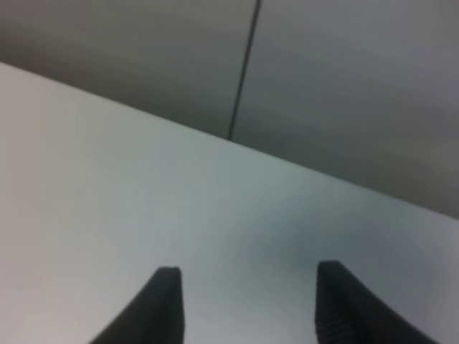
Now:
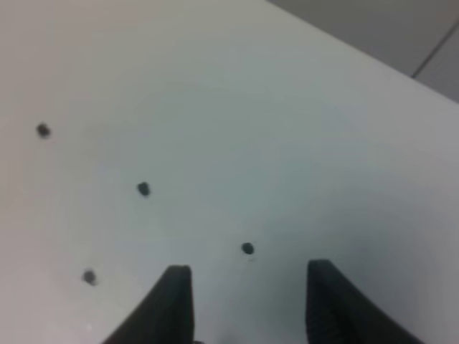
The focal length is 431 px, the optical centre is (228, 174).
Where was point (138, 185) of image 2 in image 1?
out of view
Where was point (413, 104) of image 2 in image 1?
[135, 137]
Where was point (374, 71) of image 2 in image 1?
[85, 107]
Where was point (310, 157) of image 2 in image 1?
[17, 230]
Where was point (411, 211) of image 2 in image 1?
[140, 264]
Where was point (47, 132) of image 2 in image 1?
out of view
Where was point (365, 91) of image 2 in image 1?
[77, 134]
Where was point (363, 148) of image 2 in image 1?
[80, 204]
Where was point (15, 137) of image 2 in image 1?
out of view
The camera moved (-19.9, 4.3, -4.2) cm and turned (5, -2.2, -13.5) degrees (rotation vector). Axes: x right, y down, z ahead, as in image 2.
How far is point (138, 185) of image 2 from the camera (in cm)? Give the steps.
Match in image 1: out of view, so can't triangulate
Depth by eye: about 31.4 cm
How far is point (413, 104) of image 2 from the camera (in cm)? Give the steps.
Match in image 1: (135, 137)
Lens distortion: small
Corrected for the turn = (135, 137) rotated by (-5, 2.2, 13.5) degrees = (159, 156)
Parallax in x = 159 - 413 = -254 px
Pixels from centre = 159 - 228 = -69 px
Depth = (focal length * move right - pixels from centre * move ahead) / parallax = (431 * (-19.9) - (-69) * (-4.2)) / (-254) = (-8576.9 - 289.8) / (-254) = -8866.7 / (-254) = 34.9 cm
